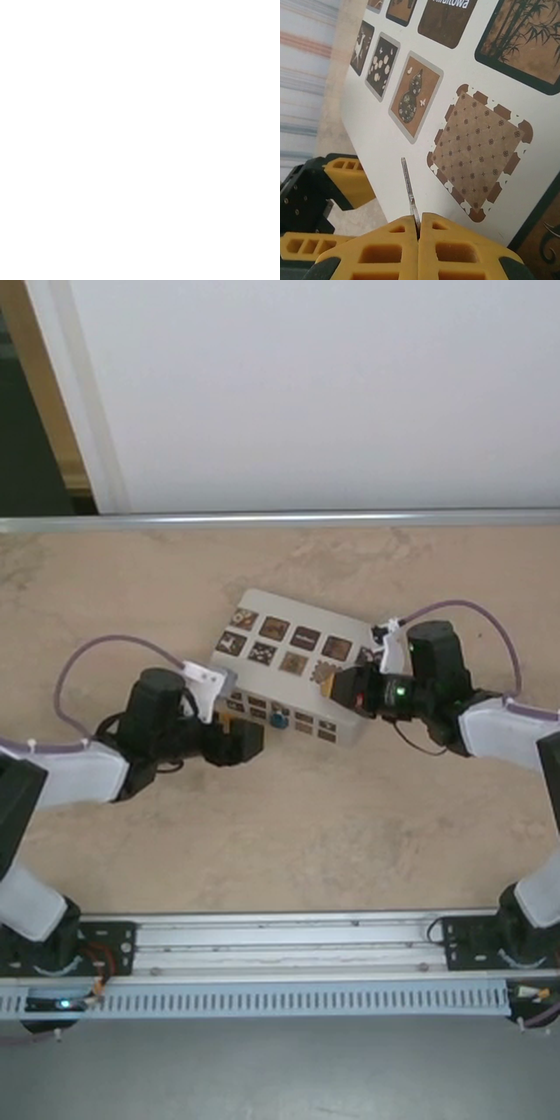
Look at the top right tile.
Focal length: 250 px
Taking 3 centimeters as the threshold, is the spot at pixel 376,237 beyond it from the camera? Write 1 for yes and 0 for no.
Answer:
1
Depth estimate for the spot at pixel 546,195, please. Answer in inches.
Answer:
It's about 3 inches away.
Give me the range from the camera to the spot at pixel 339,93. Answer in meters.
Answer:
About 0.53 meters from the camera.
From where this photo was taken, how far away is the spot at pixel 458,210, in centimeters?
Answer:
Maybe 10 centimeters.
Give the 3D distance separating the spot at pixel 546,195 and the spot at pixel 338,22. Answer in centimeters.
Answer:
Around 67 centimeters, point to point.
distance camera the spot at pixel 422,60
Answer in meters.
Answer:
0.13 meters from the camera.
